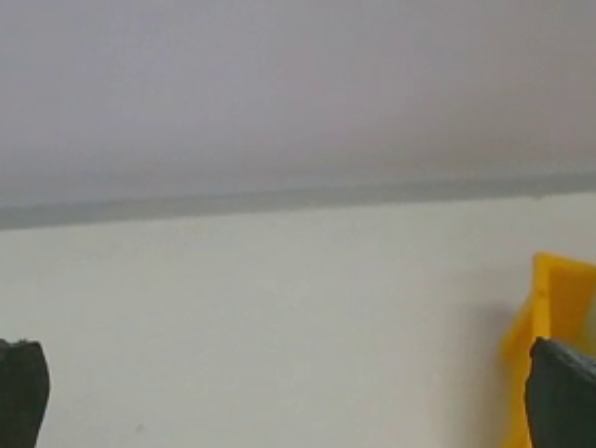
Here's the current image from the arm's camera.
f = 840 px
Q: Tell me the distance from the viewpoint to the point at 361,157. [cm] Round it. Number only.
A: 68
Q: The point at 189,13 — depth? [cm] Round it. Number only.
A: 55
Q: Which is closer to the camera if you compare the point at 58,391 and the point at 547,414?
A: point at 547,414
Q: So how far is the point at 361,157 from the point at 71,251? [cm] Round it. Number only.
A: 24
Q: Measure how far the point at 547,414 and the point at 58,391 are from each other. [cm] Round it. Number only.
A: 45
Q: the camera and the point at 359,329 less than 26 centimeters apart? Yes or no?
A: No.
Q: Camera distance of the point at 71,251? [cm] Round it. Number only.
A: 62
